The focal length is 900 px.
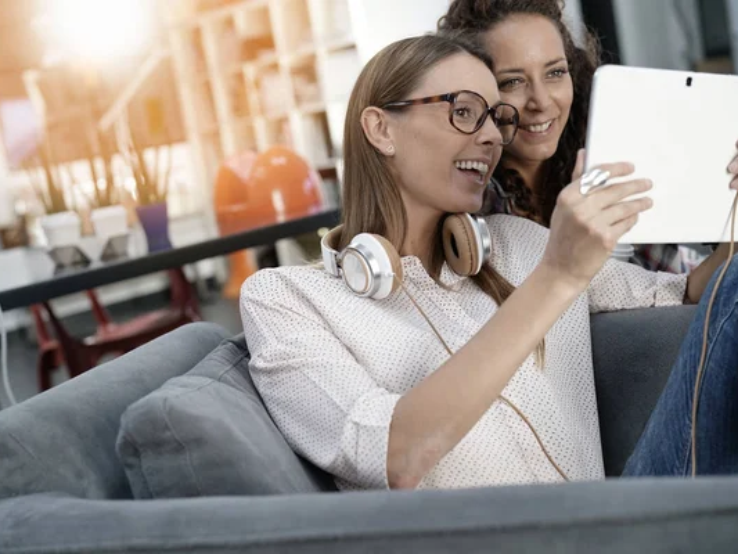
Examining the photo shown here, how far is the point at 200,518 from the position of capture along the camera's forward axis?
75 centimetres

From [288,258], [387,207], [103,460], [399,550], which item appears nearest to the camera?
[399,550]

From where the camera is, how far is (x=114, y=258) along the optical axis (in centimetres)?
252

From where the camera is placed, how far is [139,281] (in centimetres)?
690

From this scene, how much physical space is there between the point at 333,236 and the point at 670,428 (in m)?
0.53

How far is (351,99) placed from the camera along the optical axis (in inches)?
54.7

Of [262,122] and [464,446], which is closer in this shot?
[464,446]

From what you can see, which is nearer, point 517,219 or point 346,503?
point 346,503

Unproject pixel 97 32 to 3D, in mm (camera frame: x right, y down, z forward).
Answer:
(-2062, -1857, 6821)

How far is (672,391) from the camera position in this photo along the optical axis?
1.13 m

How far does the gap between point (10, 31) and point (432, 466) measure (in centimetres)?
649

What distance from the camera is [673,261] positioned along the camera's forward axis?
5.92 ft

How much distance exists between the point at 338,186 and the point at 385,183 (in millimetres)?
3943

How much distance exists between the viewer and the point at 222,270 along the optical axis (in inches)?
267

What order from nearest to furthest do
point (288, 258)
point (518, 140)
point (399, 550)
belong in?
1. point (399, 550)
2. point (518, 140)
3. point (288, 258)

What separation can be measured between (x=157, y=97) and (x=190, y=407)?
6398mm

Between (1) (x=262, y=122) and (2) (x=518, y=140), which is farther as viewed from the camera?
(1) (x=262, y=122)

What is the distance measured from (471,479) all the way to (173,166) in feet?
19.6

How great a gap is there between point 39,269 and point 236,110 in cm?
442

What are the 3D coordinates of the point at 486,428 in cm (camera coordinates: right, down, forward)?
(15, 19, 116)

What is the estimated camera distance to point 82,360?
2885 mm

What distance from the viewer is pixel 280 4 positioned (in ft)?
19.7

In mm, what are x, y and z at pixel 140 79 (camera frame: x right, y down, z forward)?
(-1766, -1525, 6944)
